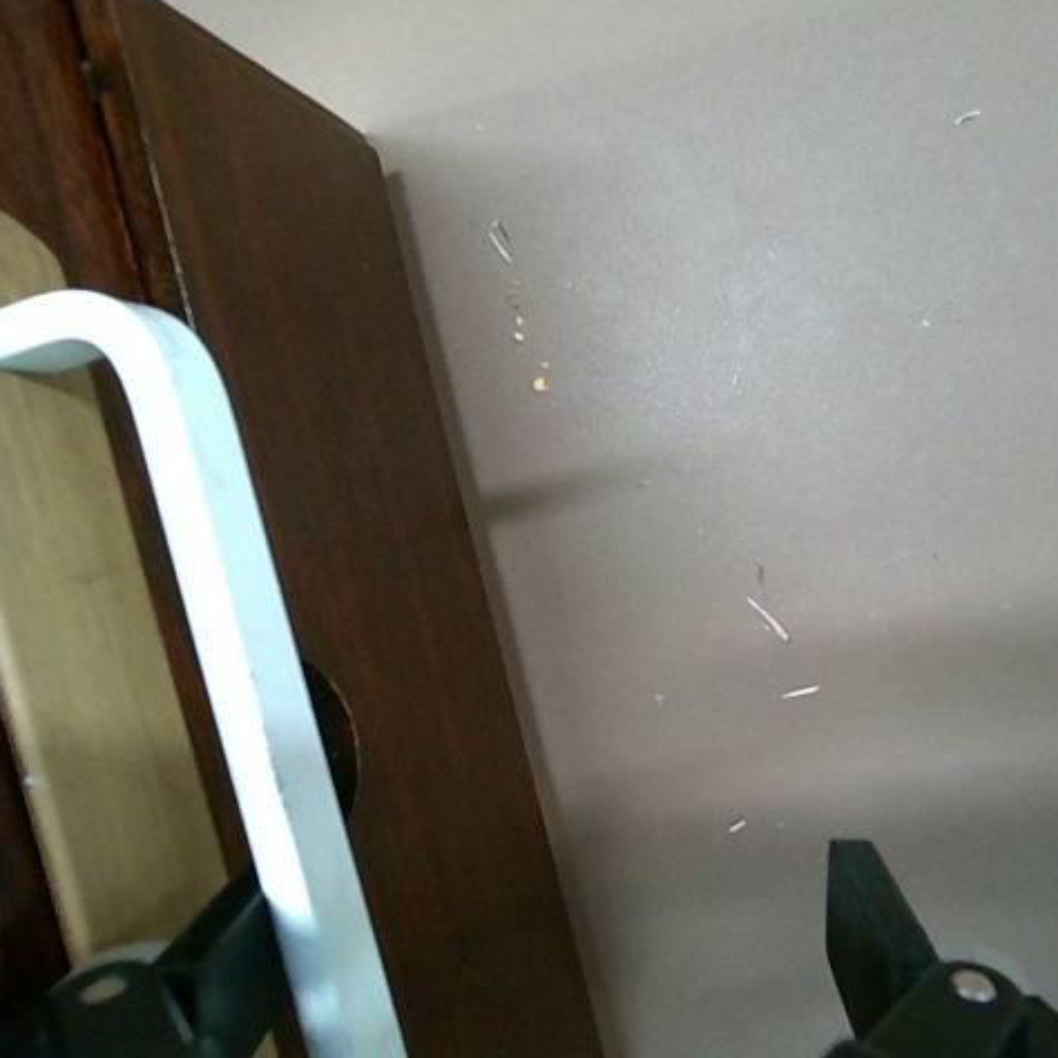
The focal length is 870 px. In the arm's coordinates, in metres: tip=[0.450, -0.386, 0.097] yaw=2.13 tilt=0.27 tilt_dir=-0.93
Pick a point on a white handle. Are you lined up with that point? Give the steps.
White handle: at (59, 331)
Spot straight below the gripper: (688, 695)
Gap right in the image: about -0.060 m
Gap up in the image: about 0.096 m
Image right, in the arm's axes = (cos(yaw), sin(yaw)) = (cos(2.13), sin(2.13)) = (-0.531, 0.848)
Image up, in the arm's axes = (-sin(yaw), cos(yaw)) = (-0.848, -0.531)
Move = gap right * image right + gap up * image up = -0.060 * (-0.531, 0.848) + 0.096 * (-0.848, -0.531) = (-0.050, -0.102) m
Target = tip + move = (0.450, -0.386) + (-0.050, -0.102) = (0.400, -0.488) m
Distance to move = sqrt((-0.050)^2 + (-0.102)^2) = 0.114 m
Lined up (within 0.02 m)? 0.114 >= 0.02, so no
